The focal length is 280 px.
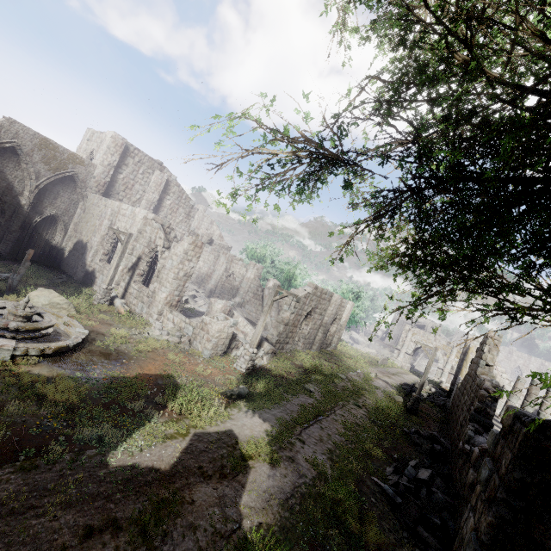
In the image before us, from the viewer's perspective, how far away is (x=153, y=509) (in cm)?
536

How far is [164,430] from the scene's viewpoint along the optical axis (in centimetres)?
754

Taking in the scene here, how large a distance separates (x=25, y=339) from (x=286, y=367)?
1258 cm

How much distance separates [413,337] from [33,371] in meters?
41.7

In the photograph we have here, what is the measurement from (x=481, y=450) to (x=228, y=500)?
6.34m

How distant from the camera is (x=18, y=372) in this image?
760 centimetres

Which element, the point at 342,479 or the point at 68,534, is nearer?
the point at 68,534

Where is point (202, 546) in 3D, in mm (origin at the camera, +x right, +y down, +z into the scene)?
(-1328, 4941, 5027)

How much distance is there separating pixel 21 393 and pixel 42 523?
148 inches

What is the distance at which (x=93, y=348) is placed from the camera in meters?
10.6

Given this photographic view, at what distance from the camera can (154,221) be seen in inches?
757

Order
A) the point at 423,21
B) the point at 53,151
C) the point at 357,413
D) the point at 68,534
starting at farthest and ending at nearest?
1. the point at 53,151
2. the point at 357,413
3. the point at 68,534
4. the point at 423,21

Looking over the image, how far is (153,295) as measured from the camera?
1703 centimetres

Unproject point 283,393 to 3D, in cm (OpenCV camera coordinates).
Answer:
(40, 572, 1341)

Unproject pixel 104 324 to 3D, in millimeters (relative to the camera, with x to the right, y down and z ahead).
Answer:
(-8461, 2408, 13641)

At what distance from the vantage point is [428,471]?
9938 mm

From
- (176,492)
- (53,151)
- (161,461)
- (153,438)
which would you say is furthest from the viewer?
(53,151)

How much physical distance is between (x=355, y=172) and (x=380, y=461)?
11.8 meters

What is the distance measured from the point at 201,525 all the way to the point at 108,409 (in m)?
4.07

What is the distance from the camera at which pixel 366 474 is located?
31.0 feet

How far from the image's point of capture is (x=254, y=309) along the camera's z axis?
30.7 metres

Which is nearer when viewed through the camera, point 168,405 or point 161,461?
point 161,461

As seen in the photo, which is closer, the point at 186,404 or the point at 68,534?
the point at 68,534
